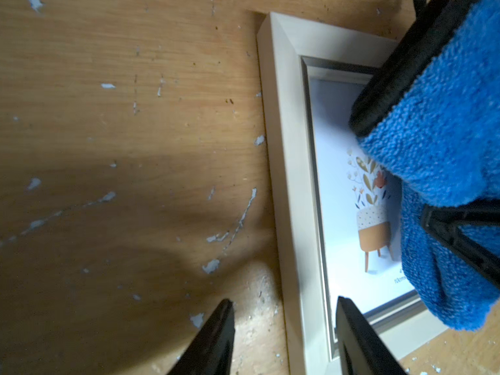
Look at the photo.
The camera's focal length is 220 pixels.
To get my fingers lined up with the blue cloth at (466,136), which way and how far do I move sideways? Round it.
7 cm to the right
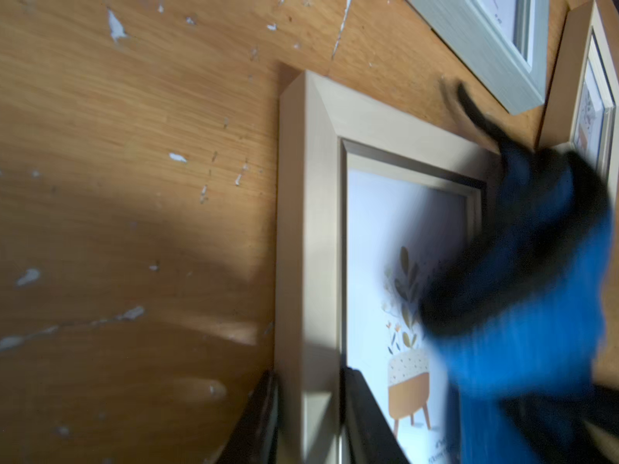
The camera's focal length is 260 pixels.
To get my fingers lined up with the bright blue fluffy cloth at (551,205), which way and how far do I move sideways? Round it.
11 cm to the right
